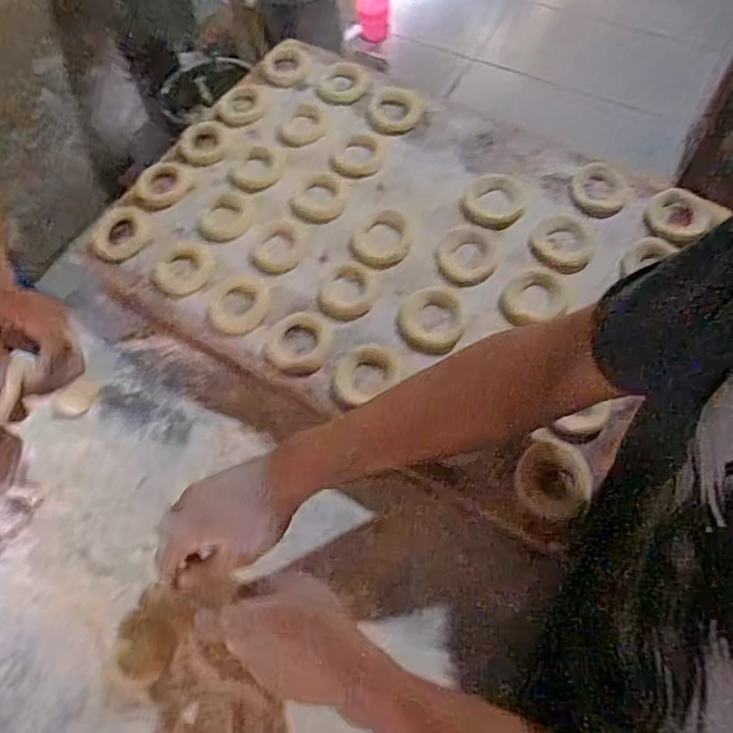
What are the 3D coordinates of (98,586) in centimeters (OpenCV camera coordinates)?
(-24.9, 20.4, 54.8)

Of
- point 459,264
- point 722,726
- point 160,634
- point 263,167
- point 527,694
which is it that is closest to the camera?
point 722,726

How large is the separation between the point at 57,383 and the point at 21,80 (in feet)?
5.245

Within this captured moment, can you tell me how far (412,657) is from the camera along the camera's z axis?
517 millimetres

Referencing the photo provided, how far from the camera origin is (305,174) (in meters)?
0.699

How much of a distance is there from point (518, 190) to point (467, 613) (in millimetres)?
461

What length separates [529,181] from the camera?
69.1cm

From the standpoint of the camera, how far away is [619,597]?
0.487 meters

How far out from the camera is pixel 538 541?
52.8cm

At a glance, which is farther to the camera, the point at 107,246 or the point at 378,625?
the point at 107,246

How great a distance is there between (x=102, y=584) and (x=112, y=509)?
0.076 m

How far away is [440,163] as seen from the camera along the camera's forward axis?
2.338 ft

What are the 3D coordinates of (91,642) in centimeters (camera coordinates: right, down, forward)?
(-24.8, 24.9, 53.2)

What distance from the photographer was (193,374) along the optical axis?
666 mm

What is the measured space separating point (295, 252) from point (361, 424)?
25.7cm

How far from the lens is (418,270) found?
0.634 m

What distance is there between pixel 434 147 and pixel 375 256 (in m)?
0.189

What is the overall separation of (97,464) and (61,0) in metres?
1.463

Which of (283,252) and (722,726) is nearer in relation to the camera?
(722,726)

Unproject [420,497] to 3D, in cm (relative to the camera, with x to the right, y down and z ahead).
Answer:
(5.2, 12.6, 56.9)

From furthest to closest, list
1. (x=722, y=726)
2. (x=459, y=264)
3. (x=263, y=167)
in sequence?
(x=263, y=167) → (x=459, y=264) → (x=722, y=726)

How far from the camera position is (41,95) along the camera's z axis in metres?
1.690

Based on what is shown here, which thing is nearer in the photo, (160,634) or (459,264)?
(160,634)
